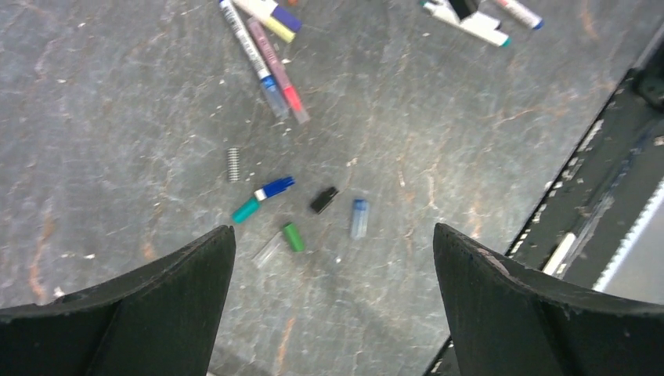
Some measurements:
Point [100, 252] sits 35 cm from the camera.
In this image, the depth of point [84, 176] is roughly 34 cm.
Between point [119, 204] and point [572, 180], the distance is 51 cm.
